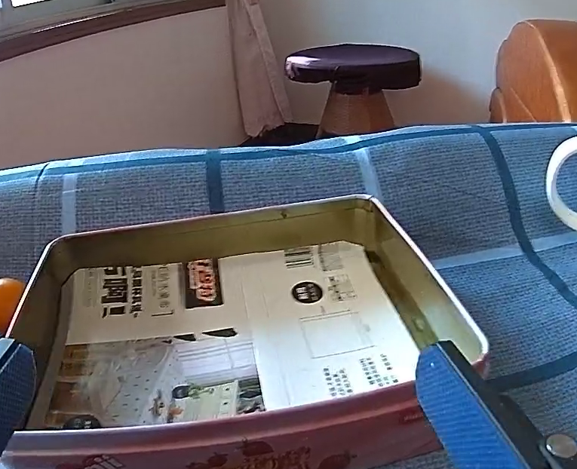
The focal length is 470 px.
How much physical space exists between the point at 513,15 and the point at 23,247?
2395mm

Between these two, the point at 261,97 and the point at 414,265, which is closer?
the point at 414,265

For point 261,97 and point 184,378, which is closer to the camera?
point 184,378

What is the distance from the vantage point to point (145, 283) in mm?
277

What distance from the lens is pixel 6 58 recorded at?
1.098 metres

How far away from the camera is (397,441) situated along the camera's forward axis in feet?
0.546

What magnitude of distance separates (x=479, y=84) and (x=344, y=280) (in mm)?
2293

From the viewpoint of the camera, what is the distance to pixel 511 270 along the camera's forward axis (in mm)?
284

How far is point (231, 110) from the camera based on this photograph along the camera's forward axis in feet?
7.617

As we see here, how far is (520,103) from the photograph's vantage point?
4.574 feet

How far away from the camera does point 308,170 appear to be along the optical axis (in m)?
0.317

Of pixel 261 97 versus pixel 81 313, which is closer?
pixel 81 313

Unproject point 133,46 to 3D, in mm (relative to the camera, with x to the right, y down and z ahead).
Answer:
(-580, -724, 1603)

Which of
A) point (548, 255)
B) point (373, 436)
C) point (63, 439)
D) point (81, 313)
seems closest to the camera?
point (63, 439)

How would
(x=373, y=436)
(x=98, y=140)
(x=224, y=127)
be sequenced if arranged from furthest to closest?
1. (x=224, y=127)
2. (x=98, y=140)
3. (x=373, y=436)

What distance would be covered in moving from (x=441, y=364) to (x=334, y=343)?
0.458 ft

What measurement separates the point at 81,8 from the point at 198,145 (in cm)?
86.6

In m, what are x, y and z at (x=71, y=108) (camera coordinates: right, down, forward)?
(-0.716, -0.420, 1.379)

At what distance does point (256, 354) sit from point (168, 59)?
182.8cm

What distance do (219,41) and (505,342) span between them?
7.157 feet

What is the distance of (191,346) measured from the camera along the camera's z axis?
0.789 ft

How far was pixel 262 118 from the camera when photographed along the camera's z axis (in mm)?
2415

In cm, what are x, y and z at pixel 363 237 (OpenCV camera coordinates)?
(4.9, 0.2, 30.0)
